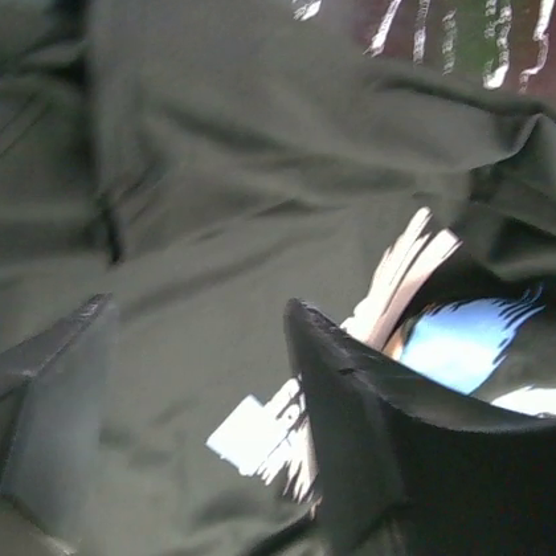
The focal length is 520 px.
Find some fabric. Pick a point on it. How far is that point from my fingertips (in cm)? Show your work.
Where the fingertips would meet: at (199, 310), depth ≈ 14.9 cm
Fabric: at (228, 168), depth ≈ 22.6 cm
Ahead = object depth - fingertip depth = 22.6 - 14.9 = 7.7 cm
Right of the fingertips ≈ 1.2 cm
Down from the fingertips ≈ -5.2 cm
Total distance = √(ahead² + right² + down²) = √(7.7² + 1.2² + (-5.2)²) = 9.4 cm
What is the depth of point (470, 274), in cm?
31.1
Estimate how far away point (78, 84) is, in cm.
18.5
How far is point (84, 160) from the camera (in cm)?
19.4
